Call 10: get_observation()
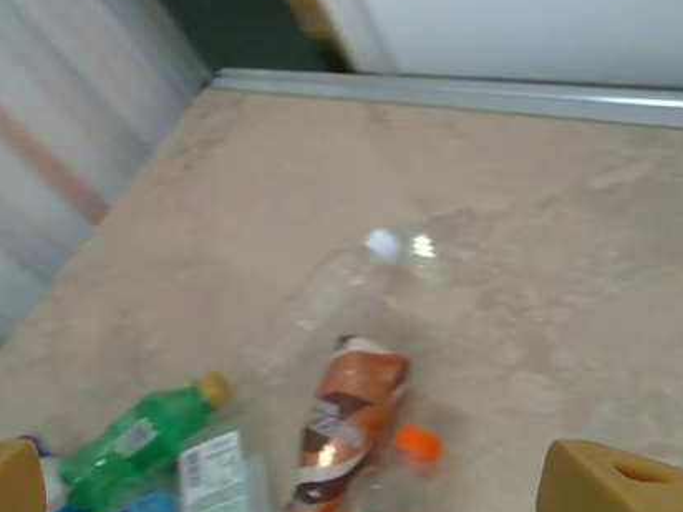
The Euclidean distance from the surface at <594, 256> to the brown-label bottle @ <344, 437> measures 238 mm.
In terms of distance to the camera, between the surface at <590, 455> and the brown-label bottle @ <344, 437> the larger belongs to the brown-label bottle @ <344, 437>.
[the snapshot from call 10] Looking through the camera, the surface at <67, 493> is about 545 mm away.
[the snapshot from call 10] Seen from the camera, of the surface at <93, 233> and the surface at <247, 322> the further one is the surface at <93, 233>.
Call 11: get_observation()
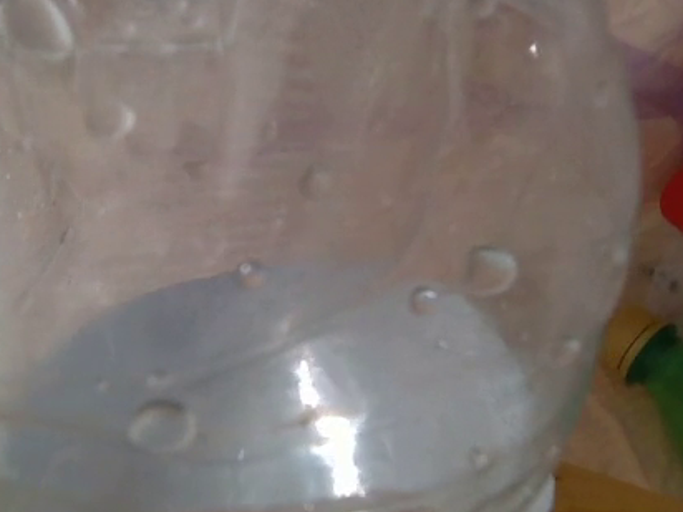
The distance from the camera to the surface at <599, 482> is 80 mm.
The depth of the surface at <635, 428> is 285 mm.
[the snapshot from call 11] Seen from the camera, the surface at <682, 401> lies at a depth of 276 mm.
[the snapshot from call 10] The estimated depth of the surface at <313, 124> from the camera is 764 mm.
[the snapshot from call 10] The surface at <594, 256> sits 518 mm from the camera.
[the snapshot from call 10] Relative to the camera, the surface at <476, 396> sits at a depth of 492 mm.
